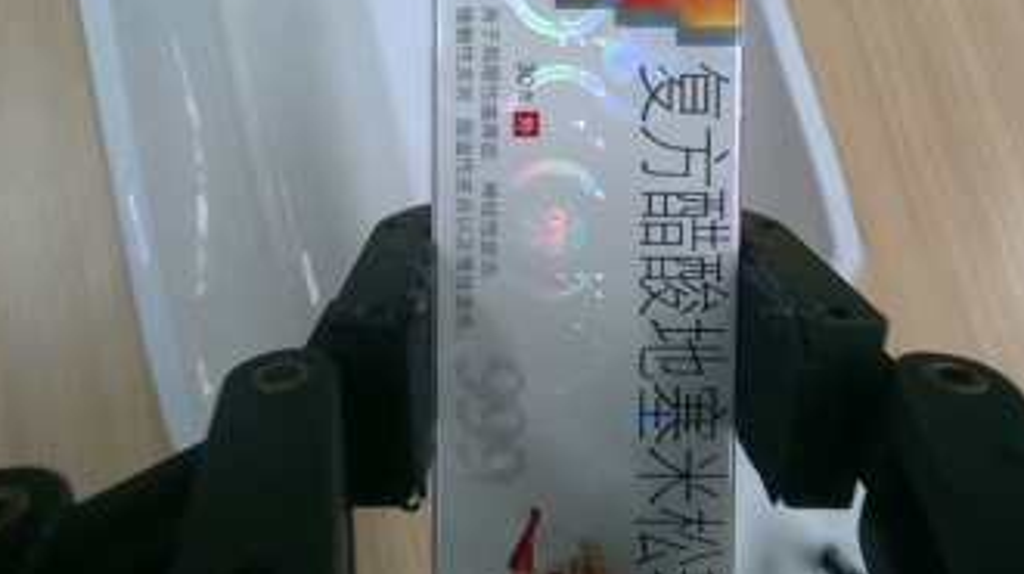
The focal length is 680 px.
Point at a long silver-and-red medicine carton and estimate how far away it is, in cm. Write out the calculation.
Position in the image: (591, 234)
Edge pixels: (435, 220), (740, 220)
Span in pixels = 740 − 435 = 305 px
Physical span ≈ 4.0 cm
Depth = focal length × physical span / span in pixels = 680 × 4.0 / 305 = 8.9 cm
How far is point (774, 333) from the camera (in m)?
0.079
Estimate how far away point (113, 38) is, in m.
0.281
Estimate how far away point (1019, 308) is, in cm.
33.2
